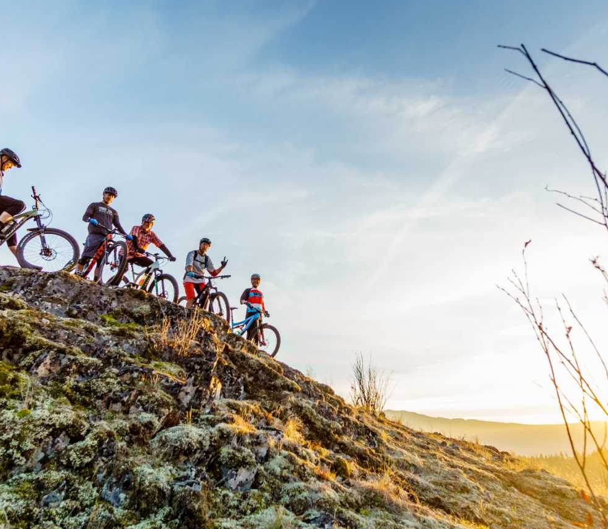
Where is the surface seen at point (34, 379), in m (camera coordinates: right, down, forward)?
(-3.42, 1.46, 5.24)

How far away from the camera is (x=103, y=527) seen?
3.83 m

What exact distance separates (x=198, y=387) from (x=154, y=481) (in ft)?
7.26

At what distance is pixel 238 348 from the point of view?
31.1ft

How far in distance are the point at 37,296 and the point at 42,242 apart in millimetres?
1964

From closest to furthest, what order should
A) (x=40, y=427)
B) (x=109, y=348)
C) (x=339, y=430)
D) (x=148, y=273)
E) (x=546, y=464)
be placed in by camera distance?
(x=40, y=427) < (x=109, y=348) < (x=339, y=430) < (x=148, y=273) < (x=546, y=464)

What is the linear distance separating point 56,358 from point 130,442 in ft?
5.76

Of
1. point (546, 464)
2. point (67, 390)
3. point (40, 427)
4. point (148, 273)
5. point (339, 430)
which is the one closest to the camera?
point (40, 427)

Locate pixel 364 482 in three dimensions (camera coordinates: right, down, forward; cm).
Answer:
(89, 323, 626)

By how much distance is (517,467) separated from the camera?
11.5m

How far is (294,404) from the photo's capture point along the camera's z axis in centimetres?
802

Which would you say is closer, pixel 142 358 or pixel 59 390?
pixel 59 390

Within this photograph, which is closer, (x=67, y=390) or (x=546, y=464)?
(x=67, y=390)

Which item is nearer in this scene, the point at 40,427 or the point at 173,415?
the point at 40,427

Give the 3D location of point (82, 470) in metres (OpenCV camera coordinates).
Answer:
(-2.32, 2.16, 4.35)

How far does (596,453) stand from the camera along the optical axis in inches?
84.3

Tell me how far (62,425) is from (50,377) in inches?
42.4

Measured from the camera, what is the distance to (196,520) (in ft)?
13.9

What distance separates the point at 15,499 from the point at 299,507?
115 inches

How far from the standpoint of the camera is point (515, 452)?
15058 millimetres

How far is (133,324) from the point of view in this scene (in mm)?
7944

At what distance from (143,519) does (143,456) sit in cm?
85

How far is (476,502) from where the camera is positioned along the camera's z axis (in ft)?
24.1
